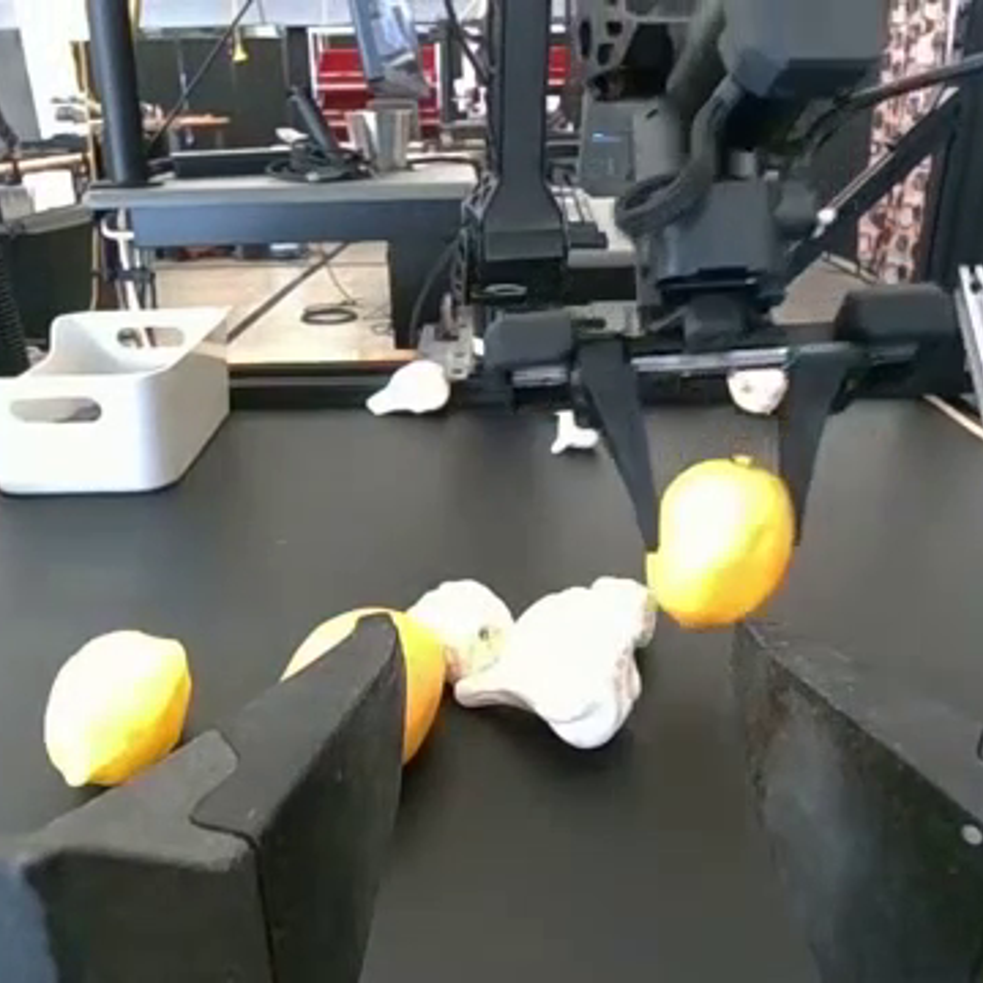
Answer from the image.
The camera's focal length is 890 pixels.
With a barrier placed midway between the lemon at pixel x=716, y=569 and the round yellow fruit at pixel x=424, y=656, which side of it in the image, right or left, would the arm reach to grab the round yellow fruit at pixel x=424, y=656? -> left
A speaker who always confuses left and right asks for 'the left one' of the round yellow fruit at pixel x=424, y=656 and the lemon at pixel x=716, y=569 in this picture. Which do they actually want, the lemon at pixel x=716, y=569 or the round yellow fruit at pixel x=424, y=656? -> the lemon
